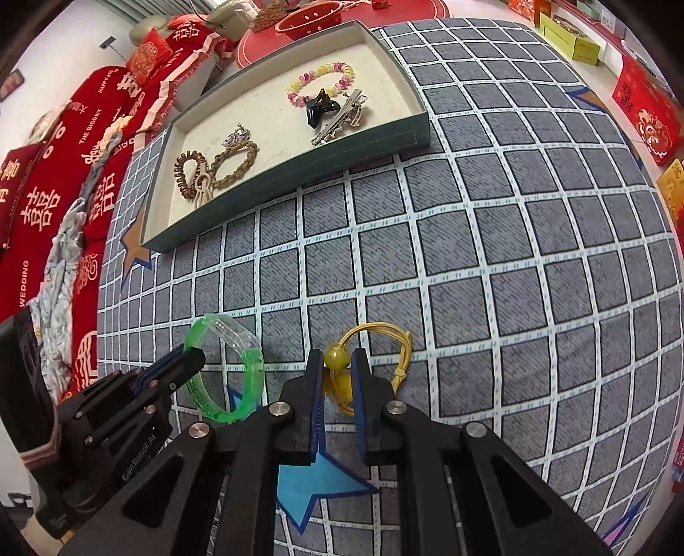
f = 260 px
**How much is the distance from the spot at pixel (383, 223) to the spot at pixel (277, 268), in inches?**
3.2 in

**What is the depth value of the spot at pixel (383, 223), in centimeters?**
16.6 cm

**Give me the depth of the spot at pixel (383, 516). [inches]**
5.1 in

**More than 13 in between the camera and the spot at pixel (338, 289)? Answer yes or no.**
No

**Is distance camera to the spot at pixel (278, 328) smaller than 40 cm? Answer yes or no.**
Yes

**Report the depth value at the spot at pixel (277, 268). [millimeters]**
189 mm

